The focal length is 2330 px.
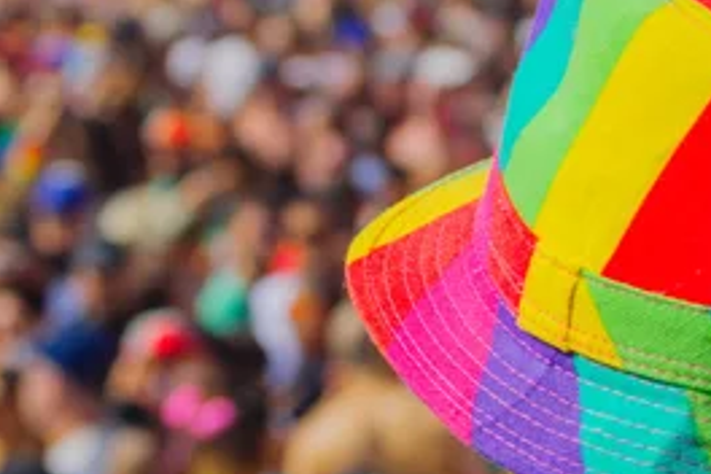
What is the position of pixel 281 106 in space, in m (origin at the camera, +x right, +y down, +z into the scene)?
(-0.36, -0.63, 11.27)

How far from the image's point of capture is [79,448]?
5.64m

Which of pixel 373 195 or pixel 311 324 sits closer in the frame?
pixel 311 324

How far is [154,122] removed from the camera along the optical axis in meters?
10.6

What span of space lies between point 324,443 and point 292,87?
6.86 m

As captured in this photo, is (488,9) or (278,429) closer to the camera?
(278,429)

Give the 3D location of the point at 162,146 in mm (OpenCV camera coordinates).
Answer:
(-852, -399, 10310)

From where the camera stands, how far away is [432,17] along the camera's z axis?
1589 cm

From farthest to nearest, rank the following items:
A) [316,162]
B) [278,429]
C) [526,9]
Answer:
[526,9] > [316,162] > [278,429]

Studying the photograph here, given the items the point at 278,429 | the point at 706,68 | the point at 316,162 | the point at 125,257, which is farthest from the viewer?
the point at 316,162

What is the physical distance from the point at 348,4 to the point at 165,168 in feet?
19.8

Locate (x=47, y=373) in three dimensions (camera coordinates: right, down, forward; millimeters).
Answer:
(-766, 338, 5799)

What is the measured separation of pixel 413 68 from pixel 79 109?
2.32 metres

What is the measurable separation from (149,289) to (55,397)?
5.38 feet

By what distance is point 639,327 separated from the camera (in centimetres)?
142

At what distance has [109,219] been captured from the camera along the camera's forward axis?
9.09 m

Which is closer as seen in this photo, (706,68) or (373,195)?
(706,68)

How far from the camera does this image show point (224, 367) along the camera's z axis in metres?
6.04

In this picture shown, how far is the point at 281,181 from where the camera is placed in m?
9.11

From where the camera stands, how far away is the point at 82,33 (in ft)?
48.7

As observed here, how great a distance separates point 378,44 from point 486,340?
13559 millimetres

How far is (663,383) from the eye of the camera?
142 cm

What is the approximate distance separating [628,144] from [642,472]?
0.20 m
